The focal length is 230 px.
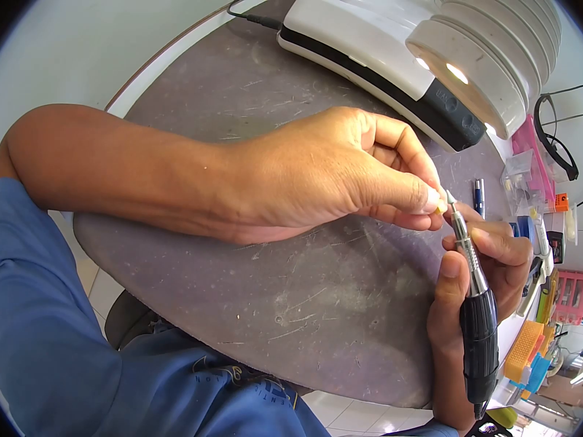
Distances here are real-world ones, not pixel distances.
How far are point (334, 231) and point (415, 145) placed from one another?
0.084 m

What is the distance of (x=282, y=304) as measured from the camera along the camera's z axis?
0.153 metres

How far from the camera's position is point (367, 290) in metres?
0.168

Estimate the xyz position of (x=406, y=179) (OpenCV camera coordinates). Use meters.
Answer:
(0.054, -0.019, 0.095)

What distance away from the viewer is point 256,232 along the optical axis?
110mm

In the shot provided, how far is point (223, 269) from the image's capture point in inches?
5.73

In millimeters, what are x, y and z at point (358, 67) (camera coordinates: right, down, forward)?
(50, -116, 137)

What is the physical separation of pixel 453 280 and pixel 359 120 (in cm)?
10.6

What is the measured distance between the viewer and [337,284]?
0.532 ft

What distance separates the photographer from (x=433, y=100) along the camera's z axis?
5.24 inches

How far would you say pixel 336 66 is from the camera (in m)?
0.147

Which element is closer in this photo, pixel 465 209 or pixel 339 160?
pixel 339 160

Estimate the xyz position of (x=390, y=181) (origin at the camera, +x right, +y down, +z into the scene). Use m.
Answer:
(0.044, -0.017, 0.091)

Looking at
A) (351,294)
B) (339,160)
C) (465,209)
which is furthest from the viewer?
(351,294)

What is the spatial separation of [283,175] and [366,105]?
145mm

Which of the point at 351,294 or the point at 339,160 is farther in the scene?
the point at 351,294

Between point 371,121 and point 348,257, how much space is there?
0.100 metres

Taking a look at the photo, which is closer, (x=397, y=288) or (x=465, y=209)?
(x=465, y=209)

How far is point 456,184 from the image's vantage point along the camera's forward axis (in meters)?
0.197

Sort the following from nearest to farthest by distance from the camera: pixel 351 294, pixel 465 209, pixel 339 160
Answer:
1. pixel 339 160
2. pixel 465 209
3. pixel 351 294

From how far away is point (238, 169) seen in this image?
8.4 centimetres

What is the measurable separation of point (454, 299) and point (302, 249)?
10.8cm

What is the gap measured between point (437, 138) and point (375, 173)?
135 millimetres
